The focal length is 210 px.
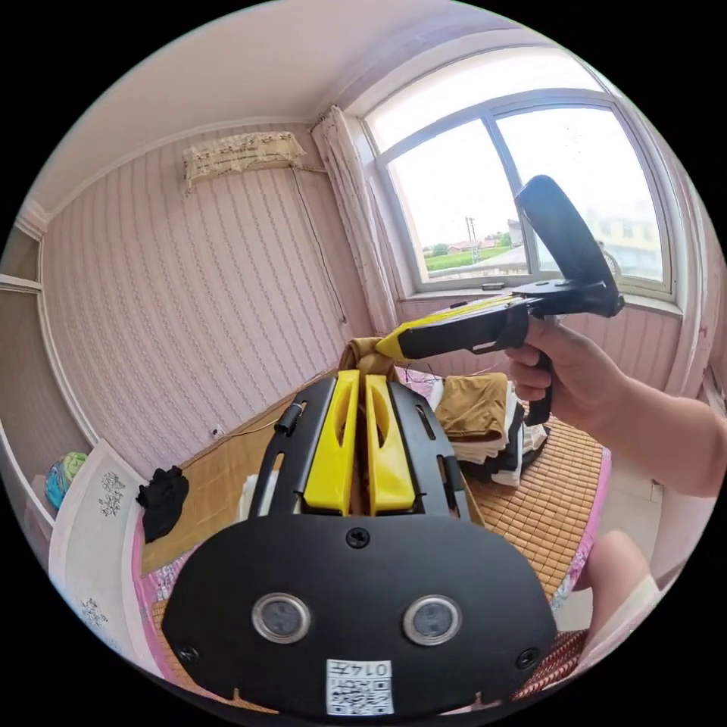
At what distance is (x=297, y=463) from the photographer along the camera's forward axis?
70 millimetres

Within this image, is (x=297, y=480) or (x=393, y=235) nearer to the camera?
(x=297, y=480)

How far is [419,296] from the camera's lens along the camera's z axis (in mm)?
1751

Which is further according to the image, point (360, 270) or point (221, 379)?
point (360, 270)

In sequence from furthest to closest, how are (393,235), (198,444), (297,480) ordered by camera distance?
(393,235)
(198,444)
(297,480)

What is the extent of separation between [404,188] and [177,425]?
2.838 metres

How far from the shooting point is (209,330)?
1.291 meters

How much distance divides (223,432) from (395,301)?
1.894 m

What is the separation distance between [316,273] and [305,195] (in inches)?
30.72

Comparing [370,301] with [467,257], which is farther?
[370,301]

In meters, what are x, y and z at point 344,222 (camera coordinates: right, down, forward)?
(-0.202, -1.428, 1.754)

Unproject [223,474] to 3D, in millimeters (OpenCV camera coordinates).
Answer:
(-867, 630, 1037)

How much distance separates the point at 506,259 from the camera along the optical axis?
1.277 meters

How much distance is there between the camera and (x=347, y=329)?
6.895ft

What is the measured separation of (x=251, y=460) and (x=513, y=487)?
4.315ft

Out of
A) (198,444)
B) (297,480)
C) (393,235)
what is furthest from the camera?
(393,235)

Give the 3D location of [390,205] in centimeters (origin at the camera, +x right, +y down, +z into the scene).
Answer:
(24.5, -160.7, 169.9)

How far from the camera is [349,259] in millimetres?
1955

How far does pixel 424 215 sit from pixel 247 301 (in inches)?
67.80

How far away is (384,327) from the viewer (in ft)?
6.791

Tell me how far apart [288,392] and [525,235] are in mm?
2237

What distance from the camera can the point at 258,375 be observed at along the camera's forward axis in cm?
159.0

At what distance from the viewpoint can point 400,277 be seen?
1.839 metres
